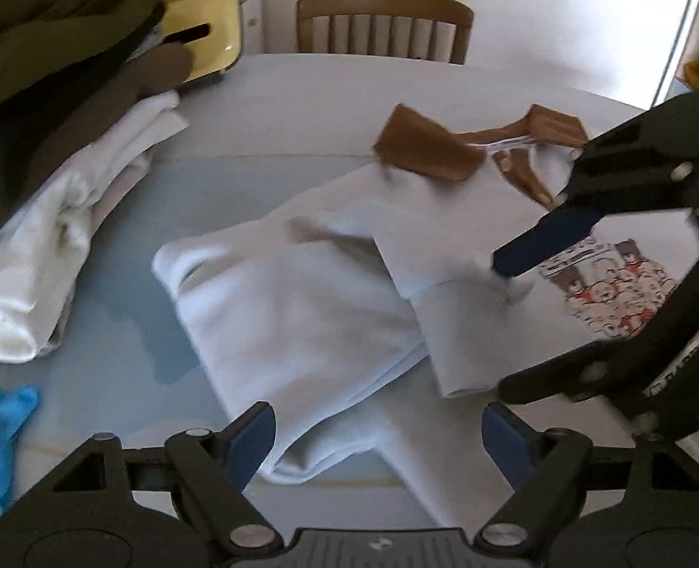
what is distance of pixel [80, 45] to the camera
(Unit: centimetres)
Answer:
20.6cm
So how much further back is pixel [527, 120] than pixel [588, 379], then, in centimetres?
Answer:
29.0cm
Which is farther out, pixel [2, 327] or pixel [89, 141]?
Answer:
pixel [89, 141]
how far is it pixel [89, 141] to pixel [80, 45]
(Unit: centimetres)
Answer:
7.1cm
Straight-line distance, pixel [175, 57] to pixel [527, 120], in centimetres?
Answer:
36.1cm
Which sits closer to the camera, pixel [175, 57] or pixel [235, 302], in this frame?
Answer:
pixel [235, 302]
